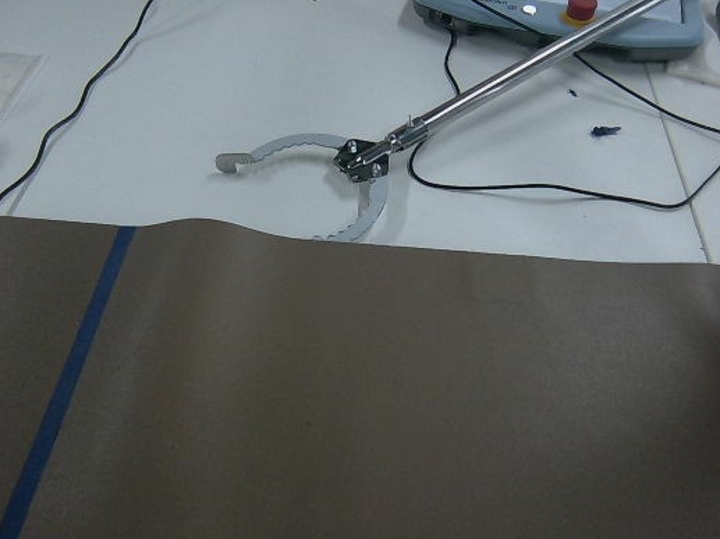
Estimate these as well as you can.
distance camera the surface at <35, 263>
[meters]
0.363 m
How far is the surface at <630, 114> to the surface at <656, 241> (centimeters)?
16.3 cm
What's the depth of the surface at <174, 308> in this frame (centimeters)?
34.6 cm
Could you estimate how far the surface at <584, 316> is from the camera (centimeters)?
35.1 cm
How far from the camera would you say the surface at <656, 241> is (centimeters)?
53.0 cm
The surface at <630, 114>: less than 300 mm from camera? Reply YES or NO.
NO
